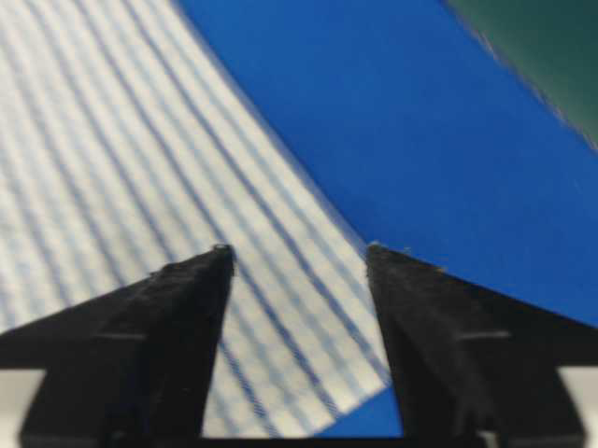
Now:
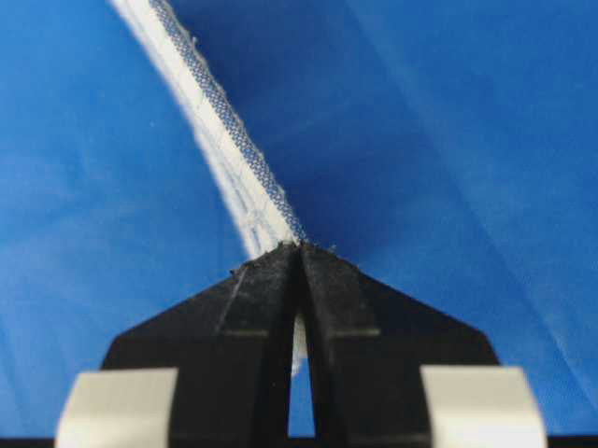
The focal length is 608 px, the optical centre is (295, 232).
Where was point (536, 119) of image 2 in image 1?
[423, 231]
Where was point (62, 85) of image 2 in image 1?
out of view
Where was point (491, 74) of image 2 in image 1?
[371, 189]
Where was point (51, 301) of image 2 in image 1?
out of view
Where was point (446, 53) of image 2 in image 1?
[323, 171]
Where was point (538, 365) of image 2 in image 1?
out of view
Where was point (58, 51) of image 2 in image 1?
out of view
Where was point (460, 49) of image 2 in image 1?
[338, 166]
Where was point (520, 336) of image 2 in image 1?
out of view
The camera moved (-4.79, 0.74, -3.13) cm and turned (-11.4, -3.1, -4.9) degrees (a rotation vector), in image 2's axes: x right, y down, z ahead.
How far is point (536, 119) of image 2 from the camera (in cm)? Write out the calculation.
Same point in image 1: (423, 231)
Lens distortion: small
Corrected for the turn = (423, 231) rotated by (11.4, 3.1, 4.9) degrees = (465, 121)
Disparity in x = 465 − 536 = -71 px
Pixels from centre = 465 − 295 = 170 px
Depth = (focal length × move right − pixels from centre × move ahead) / disparity = (608 × (-4.79) − 170 × (-3.13)) / (-71) = (-2912.32 − (-532.1)) / (-71) = -2380.22 / (-71) = 33.5 cm
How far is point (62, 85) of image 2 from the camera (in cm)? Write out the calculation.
Same point in image 1: out of view, so can't triangulate
Depth ≈ 35.5 cm
